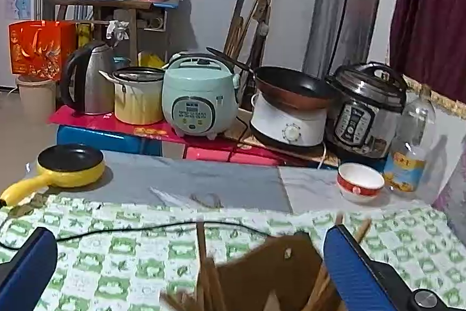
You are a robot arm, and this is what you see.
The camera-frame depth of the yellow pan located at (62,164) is 25.9 inches.
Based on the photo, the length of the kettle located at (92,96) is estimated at 8.7 inches.
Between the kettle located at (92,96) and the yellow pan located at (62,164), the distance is 15.4 inches.
